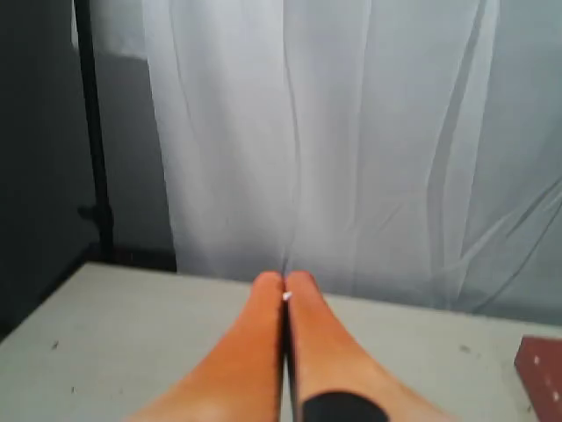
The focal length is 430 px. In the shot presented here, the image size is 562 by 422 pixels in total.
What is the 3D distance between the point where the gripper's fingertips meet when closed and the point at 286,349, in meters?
0.020

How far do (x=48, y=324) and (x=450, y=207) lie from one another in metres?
0.565

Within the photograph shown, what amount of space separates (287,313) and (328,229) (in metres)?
0.573

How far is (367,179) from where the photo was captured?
61.7 centimetres

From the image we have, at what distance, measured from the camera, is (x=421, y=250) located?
2.109 feet

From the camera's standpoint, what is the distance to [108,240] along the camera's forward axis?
757mm

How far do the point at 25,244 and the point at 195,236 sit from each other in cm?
30.1

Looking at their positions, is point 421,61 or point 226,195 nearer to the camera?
point 421,61

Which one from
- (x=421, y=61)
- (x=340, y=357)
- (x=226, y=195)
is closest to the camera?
(x=340, y=357)

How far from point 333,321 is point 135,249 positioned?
733 millimetres

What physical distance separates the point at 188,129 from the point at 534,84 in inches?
18.09

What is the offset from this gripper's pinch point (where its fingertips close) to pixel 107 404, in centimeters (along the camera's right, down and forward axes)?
(-18.6, 19.6, 34.8)

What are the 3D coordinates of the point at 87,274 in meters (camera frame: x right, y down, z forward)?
(-0.299, 0.130, 0.680)

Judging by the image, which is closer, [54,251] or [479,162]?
[479,162]

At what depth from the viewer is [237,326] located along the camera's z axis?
87mm

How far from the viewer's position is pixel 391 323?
593mm

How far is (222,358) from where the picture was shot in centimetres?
7.6

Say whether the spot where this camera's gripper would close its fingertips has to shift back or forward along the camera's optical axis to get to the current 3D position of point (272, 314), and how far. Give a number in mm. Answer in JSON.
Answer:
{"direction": "back", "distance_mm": 28}

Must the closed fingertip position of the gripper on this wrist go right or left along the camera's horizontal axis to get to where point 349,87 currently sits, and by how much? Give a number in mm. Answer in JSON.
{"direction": "right", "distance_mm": 90}

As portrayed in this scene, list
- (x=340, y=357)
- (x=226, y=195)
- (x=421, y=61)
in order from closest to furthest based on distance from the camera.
(x=340, y=357), (x=421, y=61), (x=226, y=195)

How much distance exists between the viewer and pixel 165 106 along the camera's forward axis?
2.097 ft

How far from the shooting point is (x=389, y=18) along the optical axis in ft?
1.717

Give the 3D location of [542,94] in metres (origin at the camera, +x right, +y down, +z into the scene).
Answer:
(0.316, -0.116, 0.526)

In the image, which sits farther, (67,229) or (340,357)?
(67,229)

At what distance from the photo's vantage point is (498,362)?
1.770 ft

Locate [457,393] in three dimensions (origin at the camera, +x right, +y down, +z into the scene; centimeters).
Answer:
(20.1, 22.8, 49.3)

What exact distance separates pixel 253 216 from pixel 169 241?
0.169 meters
